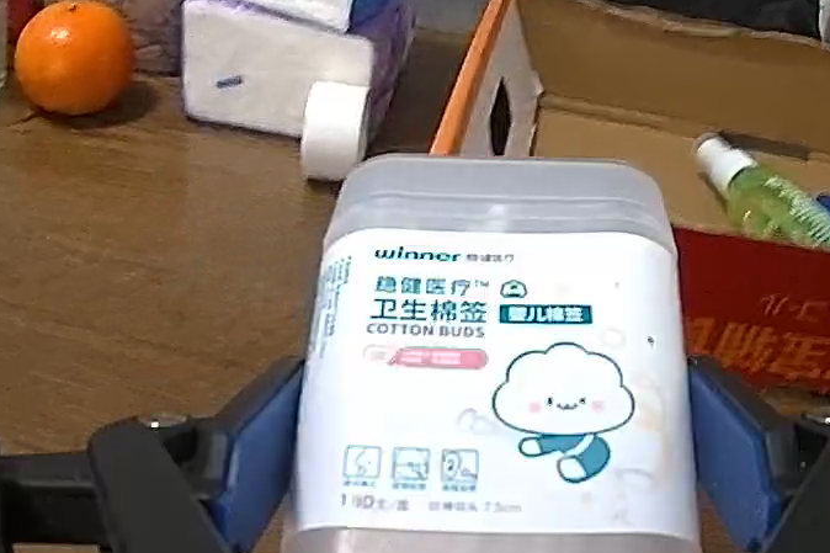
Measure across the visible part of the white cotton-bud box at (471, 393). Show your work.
Real size ≈ 5.5 cm
Endpoints: (305, 394), (690, 392)
Size in pixels = √((690 − 305)² + (394 − 392)²) = 385 px
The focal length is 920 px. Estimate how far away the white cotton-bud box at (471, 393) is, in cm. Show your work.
Depth = focal length × real size ÷ size in pixels = 920 × 5.5 ÷ 385 = 13.1 cm
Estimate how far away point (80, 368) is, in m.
0.291
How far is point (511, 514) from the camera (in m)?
0.113
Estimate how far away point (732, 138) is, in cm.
52.5
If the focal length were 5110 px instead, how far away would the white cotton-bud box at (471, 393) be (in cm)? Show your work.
Depth = focal length × real size ÷ size in pixels = 5110 × 5.5 ÷ 385 = 73.0 cm
